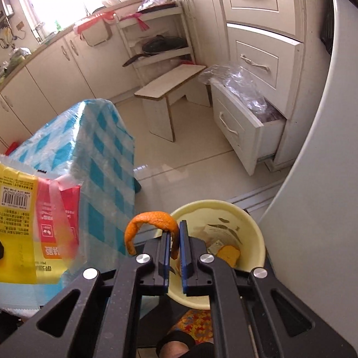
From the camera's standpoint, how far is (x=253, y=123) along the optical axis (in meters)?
0.395

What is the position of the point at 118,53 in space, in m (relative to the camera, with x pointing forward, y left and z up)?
(0.870, 0.407, 0.861)

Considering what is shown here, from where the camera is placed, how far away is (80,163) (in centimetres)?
26.7

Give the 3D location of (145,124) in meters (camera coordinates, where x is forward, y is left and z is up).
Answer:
(0.960, 0.201, 0.326)

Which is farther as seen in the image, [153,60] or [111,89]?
[111,89]

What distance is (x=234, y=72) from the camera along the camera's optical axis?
454 millimetres

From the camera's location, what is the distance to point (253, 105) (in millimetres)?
419

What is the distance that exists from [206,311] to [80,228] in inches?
16.02

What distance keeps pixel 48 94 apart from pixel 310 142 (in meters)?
1.517

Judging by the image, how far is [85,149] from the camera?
11.91 inches

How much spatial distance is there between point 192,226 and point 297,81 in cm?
44.6

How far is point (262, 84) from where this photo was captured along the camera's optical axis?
1.314 ft

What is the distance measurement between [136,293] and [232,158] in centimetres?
71.1

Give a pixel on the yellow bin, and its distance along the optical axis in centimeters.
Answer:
[252,228], 30.1 centimeters

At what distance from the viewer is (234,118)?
0.502 metres

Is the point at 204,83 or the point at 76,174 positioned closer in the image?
the point at 76,174

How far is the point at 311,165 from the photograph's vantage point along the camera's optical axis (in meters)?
0.176

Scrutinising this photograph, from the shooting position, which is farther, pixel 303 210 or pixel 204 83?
pixel 204 83
